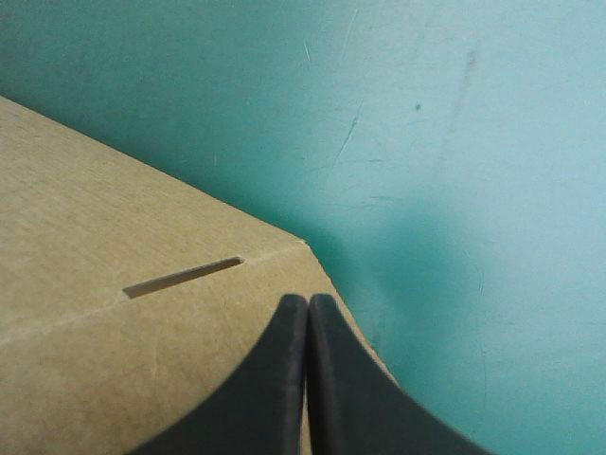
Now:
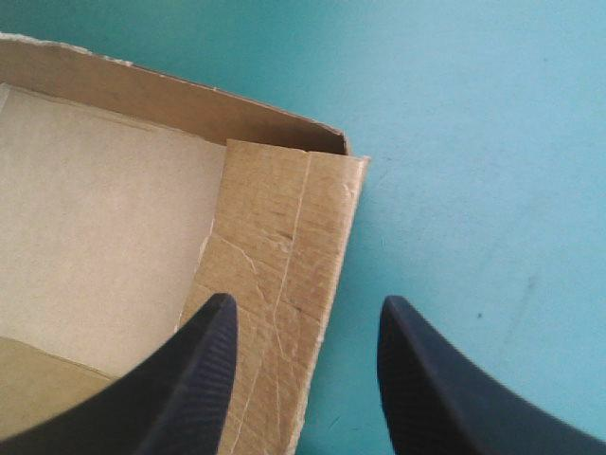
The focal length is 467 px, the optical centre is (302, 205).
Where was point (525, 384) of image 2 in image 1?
[475, 170]
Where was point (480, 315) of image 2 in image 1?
[420, 106]
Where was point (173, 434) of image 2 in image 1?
on the gripper
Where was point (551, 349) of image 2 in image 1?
[501, 127]
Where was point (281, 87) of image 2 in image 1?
out of view
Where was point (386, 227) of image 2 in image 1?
[310, 32]
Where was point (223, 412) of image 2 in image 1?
on the gripper
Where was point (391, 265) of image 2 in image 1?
[320, 72]
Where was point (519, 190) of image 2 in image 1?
out of view
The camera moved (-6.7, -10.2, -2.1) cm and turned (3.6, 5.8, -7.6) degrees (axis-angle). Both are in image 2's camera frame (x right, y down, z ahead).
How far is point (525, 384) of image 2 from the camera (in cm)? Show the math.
Match in image 1: (475, 170)
Lens distortion: small
Without the rotation = (475, 170) rotated by (-3.6, -5.8, 7.6) degrees = (424, 219)
Disparity in y = 219 - 384 = -165 px
Pixels from centre = 219 - 205 = 14 px
Depth = (focal length * move down - pixels from centre * move ahead) / disparity = (467 * (-10.2) - 14 * (-2.1)) / (-165) = (-4763.4 - (-29.4)) / (-165) = -4734 / (-165) = 28.7 cm
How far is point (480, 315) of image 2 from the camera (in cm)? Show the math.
Match in image 1: (420, 106)
Lens distortion: small
Without the rotation = (420, 106) rotated by (-3.6, -5.8, 7.6) degrees = (380, 151)
Disparity in y = 151 - 315 = -164 px
Pixels from centre = 151 - 205 = -54 px
Depth = (focal length * move down - pixels from centre * move ahead) / disparity = (467 * (-10.2) - (-54) * (-2.1)) / (-164) = (-4763.4 - 113.4) / (-164) = -4876.8 / (-164) = 29.7 cm
